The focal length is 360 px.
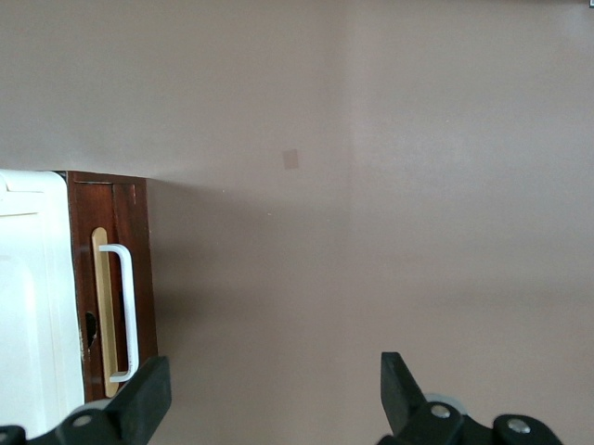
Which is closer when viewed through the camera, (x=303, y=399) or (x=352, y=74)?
(x=352, y=74)

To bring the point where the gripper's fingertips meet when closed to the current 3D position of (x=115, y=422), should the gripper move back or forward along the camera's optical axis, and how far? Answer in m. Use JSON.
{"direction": "back", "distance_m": 0.053}

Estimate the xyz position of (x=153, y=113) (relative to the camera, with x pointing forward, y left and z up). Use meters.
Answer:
(0.557, 0.227, 0.178)

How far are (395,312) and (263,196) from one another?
0.30m

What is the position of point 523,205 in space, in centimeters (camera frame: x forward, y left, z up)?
(59.8, -37.4, 3.8)

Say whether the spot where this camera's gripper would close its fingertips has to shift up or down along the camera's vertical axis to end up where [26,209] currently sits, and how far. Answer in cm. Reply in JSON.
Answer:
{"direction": "up", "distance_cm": 6.8}

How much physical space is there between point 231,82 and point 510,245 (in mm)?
530

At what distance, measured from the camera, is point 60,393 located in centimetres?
34.5

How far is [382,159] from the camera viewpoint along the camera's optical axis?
0.58m

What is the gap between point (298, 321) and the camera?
1.989 ft

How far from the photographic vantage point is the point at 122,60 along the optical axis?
54.6cm

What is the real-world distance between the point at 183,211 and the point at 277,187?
0.15m

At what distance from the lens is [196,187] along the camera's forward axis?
57.3 centimetres

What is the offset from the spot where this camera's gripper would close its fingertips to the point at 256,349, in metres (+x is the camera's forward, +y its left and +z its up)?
(0.446, 0.061, -0.153)

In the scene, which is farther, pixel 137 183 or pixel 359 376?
pixel 359 376

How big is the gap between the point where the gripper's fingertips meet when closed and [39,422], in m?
0.29

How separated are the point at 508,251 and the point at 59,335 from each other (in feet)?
2.11

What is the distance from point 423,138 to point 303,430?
540 mm

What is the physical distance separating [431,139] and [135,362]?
0.53m

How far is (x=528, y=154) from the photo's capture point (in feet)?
1.93

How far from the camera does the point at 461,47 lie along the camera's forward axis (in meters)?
0.56

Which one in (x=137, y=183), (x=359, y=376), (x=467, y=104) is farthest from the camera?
(x=359, y=376)

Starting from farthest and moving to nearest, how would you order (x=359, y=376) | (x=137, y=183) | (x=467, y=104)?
(x=359, y=376) → (x=467, y=104) → (x=137, y=183)

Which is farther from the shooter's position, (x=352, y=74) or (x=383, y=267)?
(x=383, y=267)

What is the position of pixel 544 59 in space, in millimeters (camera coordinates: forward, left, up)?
(571, -390, 268)

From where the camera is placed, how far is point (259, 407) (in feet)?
2.04

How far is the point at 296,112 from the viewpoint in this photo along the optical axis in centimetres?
56.6
